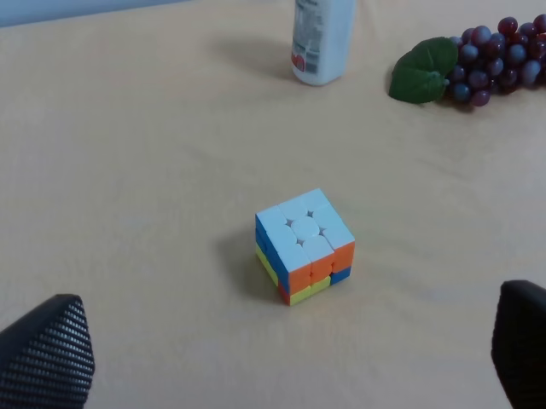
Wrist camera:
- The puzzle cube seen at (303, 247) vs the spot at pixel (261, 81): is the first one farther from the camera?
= nope
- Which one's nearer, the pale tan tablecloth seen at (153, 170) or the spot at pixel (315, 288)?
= spot at pixel (315, 288)
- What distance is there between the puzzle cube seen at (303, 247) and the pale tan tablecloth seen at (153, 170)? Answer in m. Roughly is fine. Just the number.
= 0.18
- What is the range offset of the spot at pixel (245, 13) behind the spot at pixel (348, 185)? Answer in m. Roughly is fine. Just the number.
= 0.15
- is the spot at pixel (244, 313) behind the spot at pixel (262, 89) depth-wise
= nope
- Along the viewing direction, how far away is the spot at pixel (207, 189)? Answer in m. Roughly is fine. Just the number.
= 0.45
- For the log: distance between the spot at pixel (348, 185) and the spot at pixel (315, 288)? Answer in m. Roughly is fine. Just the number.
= 0.11
